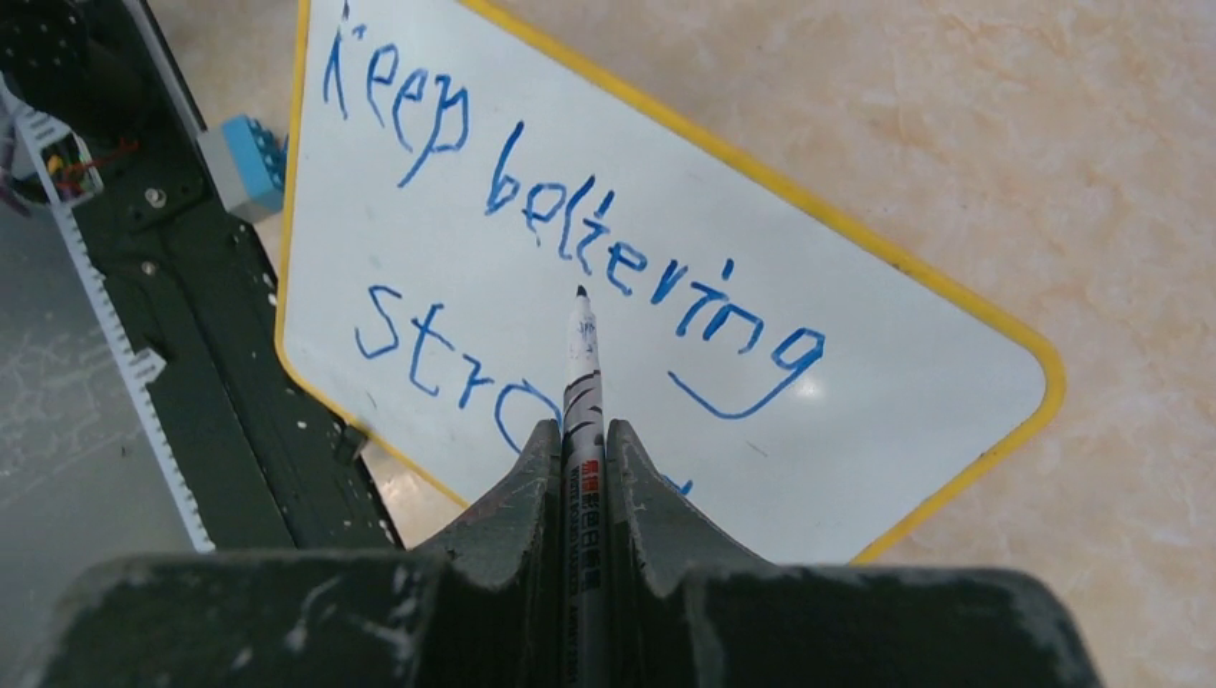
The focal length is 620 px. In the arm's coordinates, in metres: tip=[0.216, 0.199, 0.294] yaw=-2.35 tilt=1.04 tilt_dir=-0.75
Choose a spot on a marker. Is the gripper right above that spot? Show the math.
Marker: at (584, 462)
Going straight down, the gripper lands at: (616, 447)
Gap right in the picture ~ 0.001 m
Gap up in the picture ~ -0.006 m
Picture right, in the arm's axes = (cos(yaw), sin(yaw)) = (cos(-2.35), sin(-2.35)) = (-0.703, -0.711)
Picture up, in the arm's axes = (-sin(yaw), cos(yaw)) = (0.711, -0.703)
Move = gap right * picture right + gap up * picture up = 0.001 * (-0.703, -0.711) + (-0.006) * (0.711, -0.703) = (-0.005, 0.004) m
Goal = tip + move = (0.216, 0.199) + (-0.005, 0.004) = (0.211, 0.203) m
Length of the move = sqrt((-0.005)**2 + 0.004**2) = 0.006 m
Lined up (within 0.02 m)? 0.006 < 0.02, so yes
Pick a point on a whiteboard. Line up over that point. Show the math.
Whiteboard: at (825, 386)
Going straight down, the gripper lands at: (616, 447)
Gap right in the picture ~ 0.089 m
Gap up in the picture ~ 0.023 m
Picture right, in the arm's axes = (cos(yaw), sin(yaw)) = (cos(-2.35), sin(-2.35)) = (-0.703, -0.711)
Picture up, in the arm's axes = (-sin(yaw), cos(yaw)) = (0.711, -0.703)
Move = gap right * picture right + gap up * picture up = 0.089 * (-0.703, -0.711) + 0.023 * (0.711, -0.703) = (-0.046, -0.079) m
Goal = tip + move = (0.216, 0.199) + (-0.046, -0.079) = (0.170, 0.120) m
Length of the move = sqrt((-0.046)**2 + (-0.079)**2) = 0.091 m
Lined up before moving (within 0.02 m)? 0.091 >= 0.02, so no
